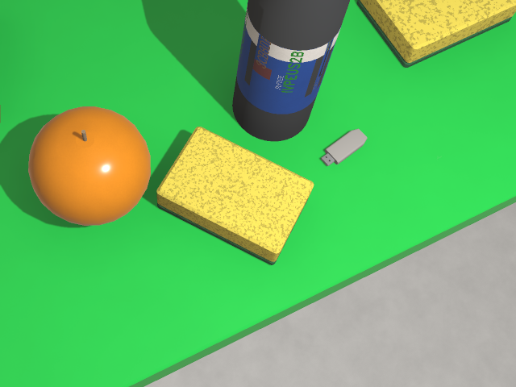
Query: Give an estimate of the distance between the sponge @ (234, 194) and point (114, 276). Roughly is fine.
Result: ~4 in.
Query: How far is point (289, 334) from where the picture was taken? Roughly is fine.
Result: ~55 in.
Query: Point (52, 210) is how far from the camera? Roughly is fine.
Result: ~18 in.
